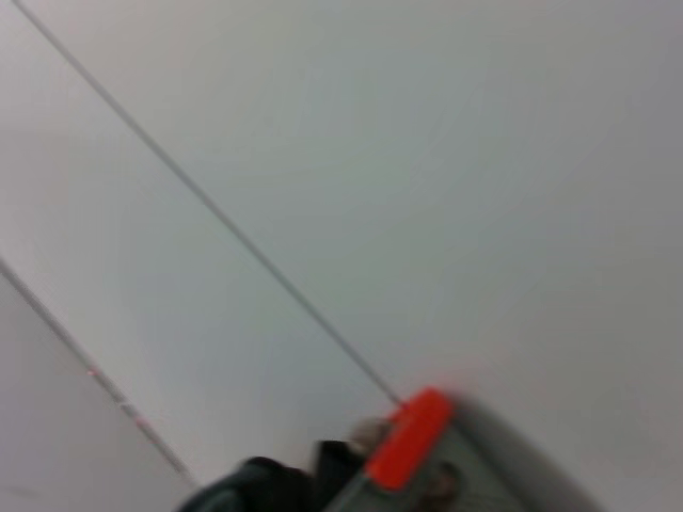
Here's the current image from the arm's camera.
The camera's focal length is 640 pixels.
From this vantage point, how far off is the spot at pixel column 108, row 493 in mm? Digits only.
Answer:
856
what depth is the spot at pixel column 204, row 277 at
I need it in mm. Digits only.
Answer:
696
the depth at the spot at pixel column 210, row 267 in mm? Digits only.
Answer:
682
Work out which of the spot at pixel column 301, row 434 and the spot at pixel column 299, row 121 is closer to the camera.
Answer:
spot at pixel column 299, row 121
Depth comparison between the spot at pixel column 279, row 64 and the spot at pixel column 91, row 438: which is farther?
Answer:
spot at pixel column 91, row 438
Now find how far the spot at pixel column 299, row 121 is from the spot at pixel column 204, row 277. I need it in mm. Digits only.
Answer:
240
